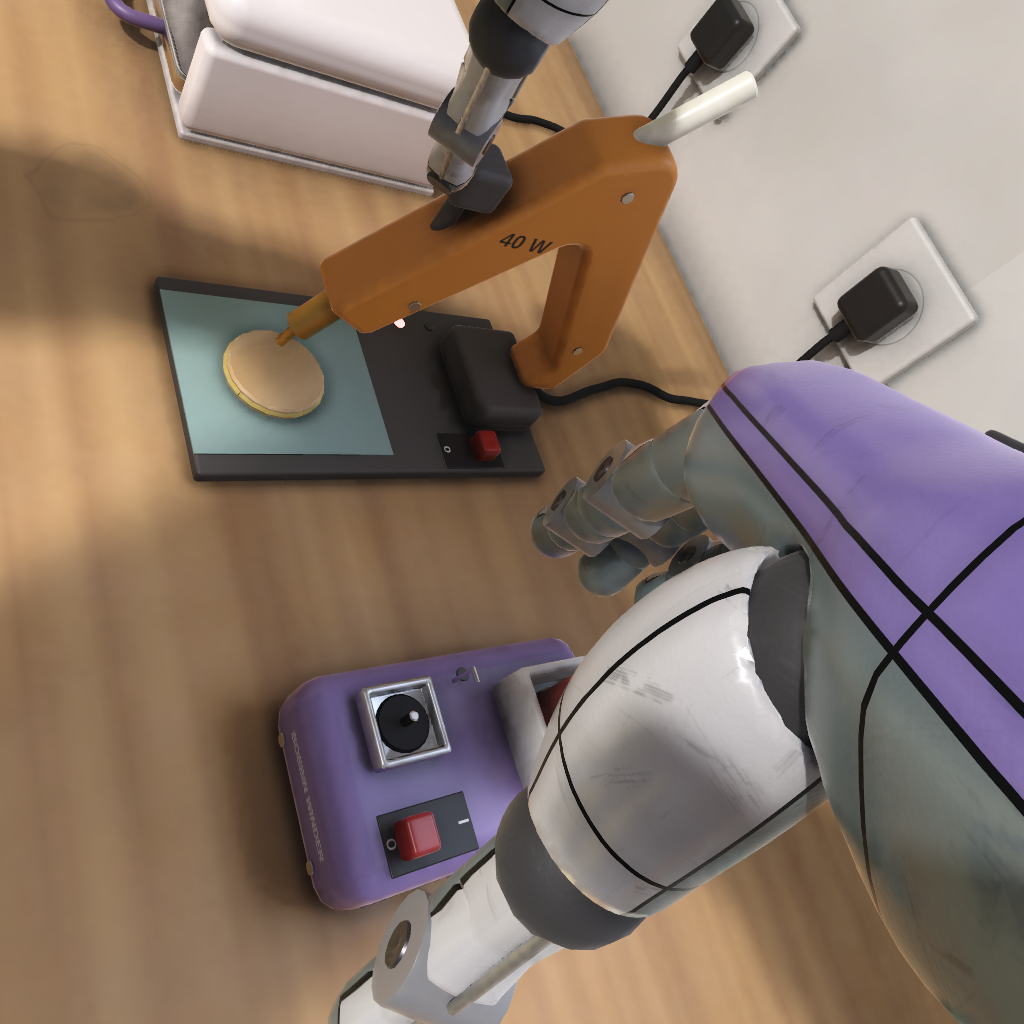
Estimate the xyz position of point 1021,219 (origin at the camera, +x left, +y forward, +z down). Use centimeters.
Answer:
(-30.6, 50.6, -17.6)

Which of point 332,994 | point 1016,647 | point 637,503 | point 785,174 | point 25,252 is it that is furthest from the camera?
point 785,174

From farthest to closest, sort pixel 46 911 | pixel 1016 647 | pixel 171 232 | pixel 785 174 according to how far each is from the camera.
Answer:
pixel 785 174 → pixel 171 232 → pixel 46 911 → pixel 1016 647

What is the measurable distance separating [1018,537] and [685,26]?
29.85 inches

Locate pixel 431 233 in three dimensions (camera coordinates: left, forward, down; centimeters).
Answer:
(3.4, 35.2, -11.6)

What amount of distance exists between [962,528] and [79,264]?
41.7cm

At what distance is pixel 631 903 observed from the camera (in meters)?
0.10

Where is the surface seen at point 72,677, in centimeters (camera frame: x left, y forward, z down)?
(16.1, 30.8, 6.1)

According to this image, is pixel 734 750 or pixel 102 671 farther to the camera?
pixel 102 671

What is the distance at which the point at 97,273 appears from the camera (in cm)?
39.5

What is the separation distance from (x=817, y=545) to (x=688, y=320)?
0.62 metres

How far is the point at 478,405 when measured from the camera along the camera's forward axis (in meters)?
0.46

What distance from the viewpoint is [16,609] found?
30.9cm

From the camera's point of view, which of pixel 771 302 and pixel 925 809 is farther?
pixel 771 302

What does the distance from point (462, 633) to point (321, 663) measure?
0.248ft

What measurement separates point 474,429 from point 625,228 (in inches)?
5.69

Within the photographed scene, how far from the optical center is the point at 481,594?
430 mm

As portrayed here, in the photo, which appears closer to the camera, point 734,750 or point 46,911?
point 734,750

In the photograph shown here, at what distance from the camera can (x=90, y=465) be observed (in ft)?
1.15

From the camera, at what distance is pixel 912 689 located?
0.07 meters

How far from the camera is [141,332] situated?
0.39 metres

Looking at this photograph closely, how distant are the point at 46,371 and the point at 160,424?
49mm

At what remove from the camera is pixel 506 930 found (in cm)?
11.3
